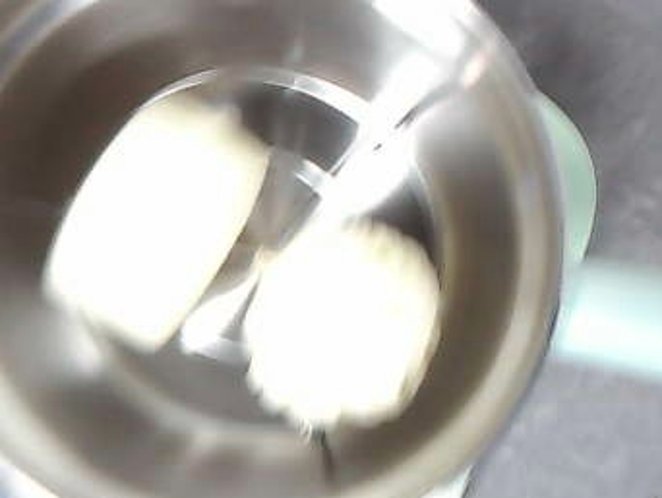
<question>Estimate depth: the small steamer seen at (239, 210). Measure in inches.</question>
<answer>8.9 inches</answer>
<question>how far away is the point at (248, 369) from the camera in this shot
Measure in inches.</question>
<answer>9.1 inches</answer>
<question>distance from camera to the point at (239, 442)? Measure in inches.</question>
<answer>8.7 inches</answer>
